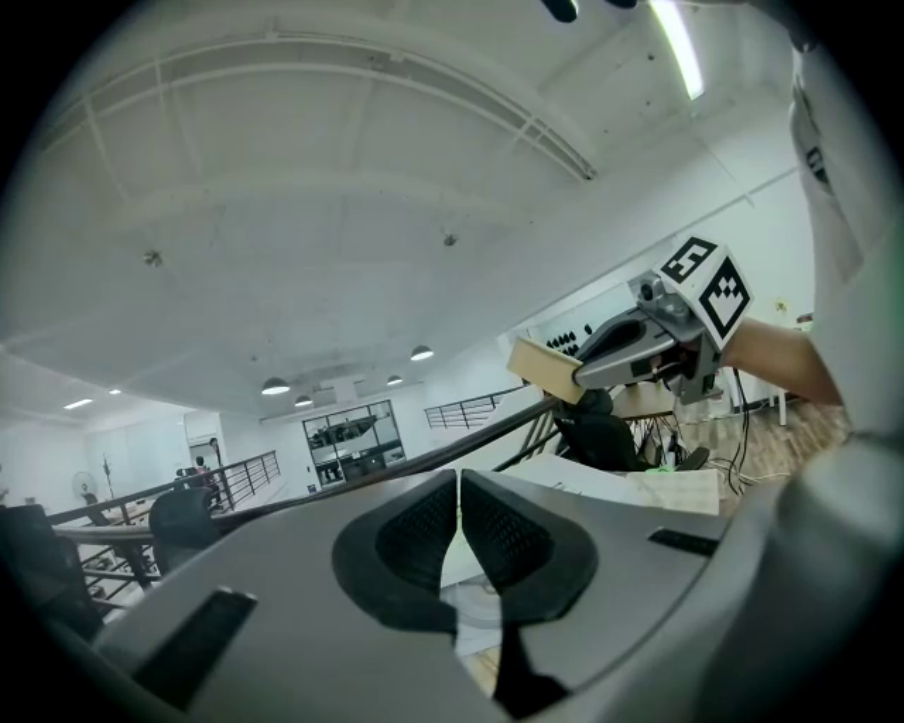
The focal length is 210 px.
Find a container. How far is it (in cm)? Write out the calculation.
Location: (543, 370)
Opposite edges: (510, 353), (579, 385)
Size in the image = sqrt((579 - 510)^2 + (385 - 353)^2) = 76 px
True size: about 8.9 cm
Depth = focal length * true size / size in the image = 210 * 8.9 / 76 = 24.6 cm
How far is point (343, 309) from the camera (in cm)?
374.0
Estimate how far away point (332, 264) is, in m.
2.753
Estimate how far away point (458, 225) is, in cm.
290.0
